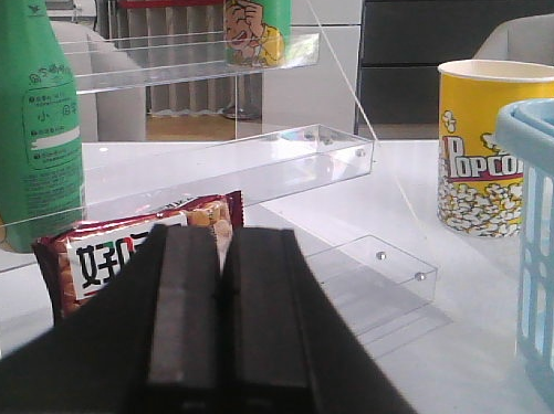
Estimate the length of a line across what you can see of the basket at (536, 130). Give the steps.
Actual size: about 19.6 cm
Edges: (536, 99), (536, 385)
Apparent size = 385 - 99 = 286 px
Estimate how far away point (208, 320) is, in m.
0.09
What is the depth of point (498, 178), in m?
0.56
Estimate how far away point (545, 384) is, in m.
0.36
